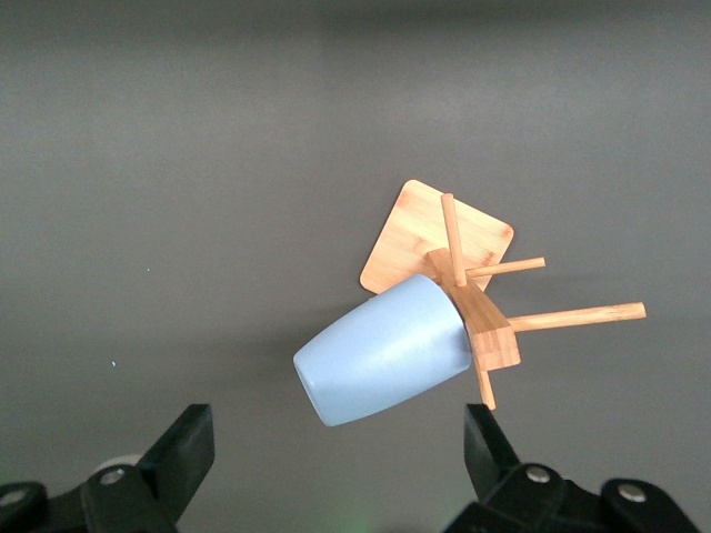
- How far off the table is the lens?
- 0.590 m.
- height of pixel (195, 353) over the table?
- 0.000 m.
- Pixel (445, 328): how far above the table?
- 0.317 m.
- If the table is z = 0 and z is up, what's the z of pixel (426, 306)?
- 0.308 m.
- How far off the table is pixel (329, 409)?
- 0.333 m.
